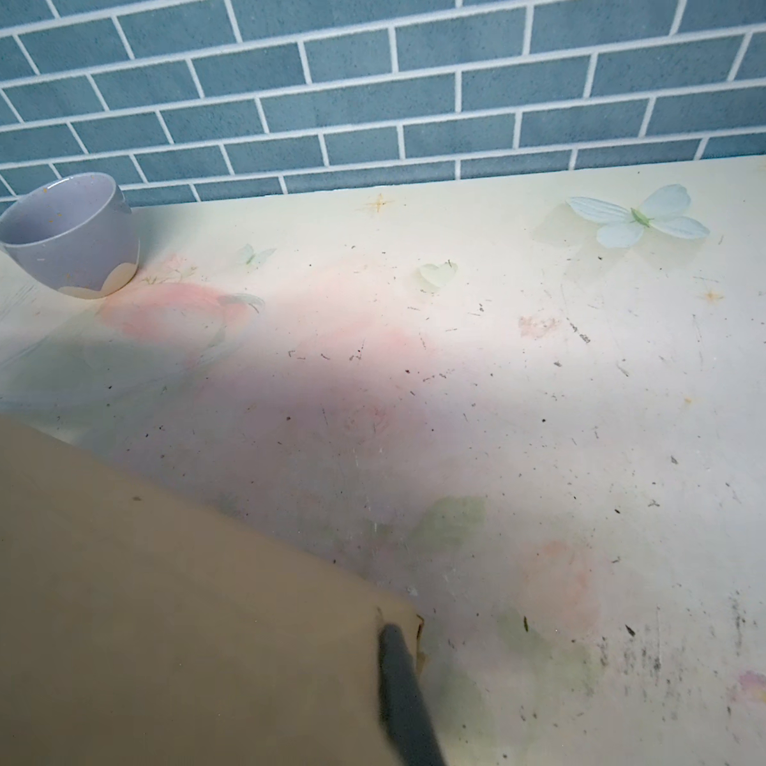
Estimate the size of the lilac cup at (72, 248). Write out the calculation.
Actual size ≈ 12.8 cm
Edges: (41, 186), (97, 297)
Apparent size = √((97 − 41)² + (297 − 186)²) = 124 px
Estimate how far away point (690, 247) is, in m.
0.363
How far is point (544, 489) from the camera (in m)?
0.261
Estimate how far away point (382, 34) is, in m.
0.420
